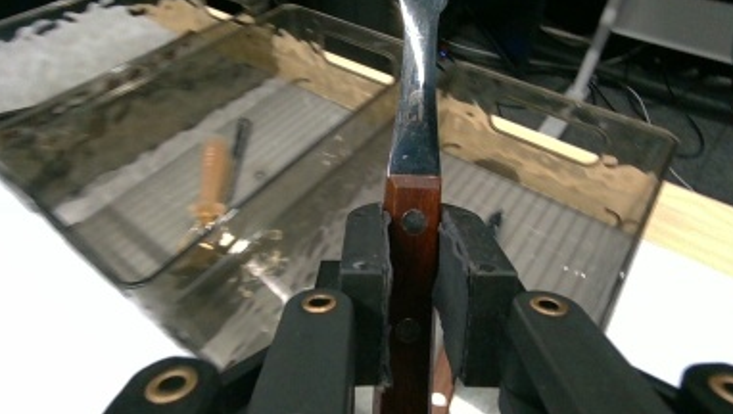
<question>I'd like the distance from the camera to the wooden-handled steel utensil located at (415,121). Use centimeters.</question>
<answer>8.5 centimeters</answer>
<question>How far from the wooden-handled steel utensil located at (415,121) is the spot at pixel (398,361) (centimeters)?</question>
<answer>5.1 centimeters</answer>
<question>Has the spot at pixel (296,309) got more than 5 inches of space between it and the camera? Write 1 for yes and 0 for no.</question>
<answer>0</answer>
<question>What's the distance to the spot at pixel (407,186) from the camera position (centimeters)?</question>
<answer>8.7 centimeters</answer>
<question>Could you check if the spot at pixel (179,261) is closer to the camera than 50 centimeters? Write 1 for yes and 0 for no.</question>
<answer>1</answer>
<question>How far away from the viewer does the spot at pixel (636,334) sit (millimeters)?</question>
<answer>241 millimeters</answer>
